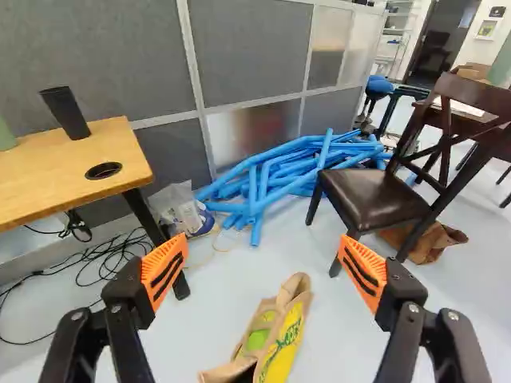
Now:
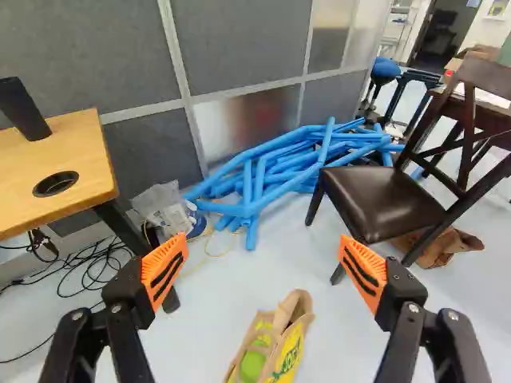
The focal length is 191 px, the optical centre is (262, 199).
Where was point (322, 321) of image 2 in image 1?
[321, 309]
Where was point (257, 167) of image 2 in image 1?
[261, 171]
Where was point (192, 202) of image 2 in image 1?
[202, 202]
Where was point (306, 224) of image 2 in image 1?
[307, 224]
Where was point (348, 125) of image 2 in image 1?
[345, 136]
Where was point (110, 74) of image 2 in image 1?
[138, 88]
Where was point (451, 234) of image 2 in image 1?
[438, 229]
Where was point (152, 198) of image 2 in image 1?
[168, 196]
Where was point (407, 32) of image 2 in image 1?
[402, 52]
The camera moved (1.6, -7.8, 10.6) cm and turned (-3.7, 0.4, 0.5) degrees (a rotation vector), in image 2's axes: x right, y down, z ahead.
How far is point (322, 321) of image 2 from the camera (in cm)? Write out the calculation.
In image 1: (321, 309)
Lens distortion: small
Corrected for the turn = (321, 309) rotated by (3.7, -0.4, -0.5) degrees = (318, 292)
Disparity in y = 292 − 321 = -29 px
Pixels from centre = 292 − 199 = 93 px
Depth = (focal length × move down − pixels from centre × move ahead) ÷ disparity = (191 × (-7.8) − 93 × 10.6) ÷ (-29) = (-1489.8 − 985.8) ÷ (-29) = -2475.6 ÷ (-29) = 85.4 cm
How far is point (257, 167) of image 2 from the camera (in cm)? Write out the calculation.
In image 1: (261, 171)
Lens distortion: small
Corrected for the turn = (261, 171) rotated by (3.7, -0.4, -0.5) degrees = (259, 158)
Disparity in y = 158 − 167 = -9 px, too small to triangulate
Depth by eye ≈ 132.6 cm
